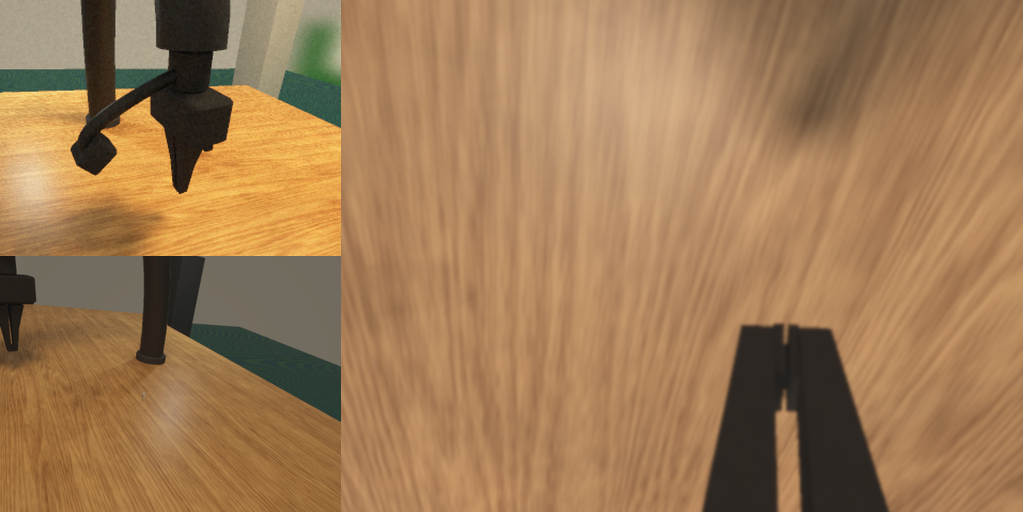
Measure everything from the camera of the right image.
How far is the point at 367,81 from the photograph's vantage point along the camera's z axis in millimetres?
159

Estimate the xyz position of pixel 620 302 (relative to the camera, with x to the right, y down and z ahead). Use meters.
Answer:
(-0.019, 0.015, 0.205)

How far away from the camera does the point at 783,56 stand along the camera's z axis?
0.485 feet

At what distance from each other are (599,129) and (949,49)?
8.6 centimetres

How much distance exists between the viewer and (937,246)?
0.601ft

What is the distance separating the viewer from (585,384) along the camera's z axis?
234 mm

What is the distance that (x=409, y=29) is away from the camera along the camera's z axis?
0.490 feet

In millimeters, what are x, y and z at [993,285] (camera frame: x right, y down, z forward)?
(96, 9, 193)

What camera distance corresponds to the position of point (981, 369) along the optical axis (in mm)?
220

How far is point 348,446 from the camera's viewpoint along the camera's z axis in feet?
0.87

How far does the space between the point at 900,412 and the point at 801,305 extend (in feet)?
0.24

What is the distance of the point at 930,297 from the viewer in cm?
19.7

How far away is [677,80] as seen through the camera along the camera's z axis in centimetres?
15.3

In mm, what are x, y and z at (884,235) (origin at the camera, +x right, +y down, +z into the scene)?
(58, -6, 182)
